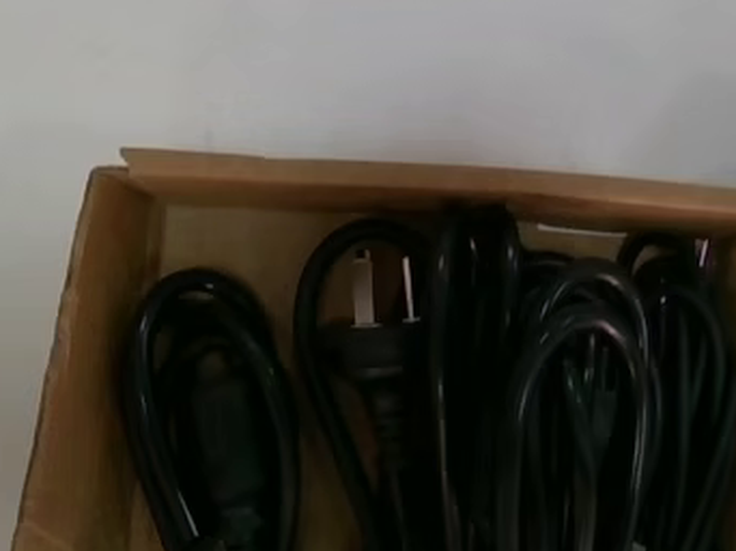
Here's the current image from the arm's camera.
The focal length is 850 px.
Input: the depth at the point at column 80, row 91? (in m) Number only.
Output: 0.26
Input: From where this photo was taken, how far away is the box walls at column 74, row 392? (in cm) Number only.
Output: 23
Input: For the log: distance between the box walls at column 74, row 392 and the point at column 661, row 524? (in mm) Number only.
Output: 163
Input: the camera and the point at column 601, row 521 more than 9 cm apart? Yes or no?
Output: Yes
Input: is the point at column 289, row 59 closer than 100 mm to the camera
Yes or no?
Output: No
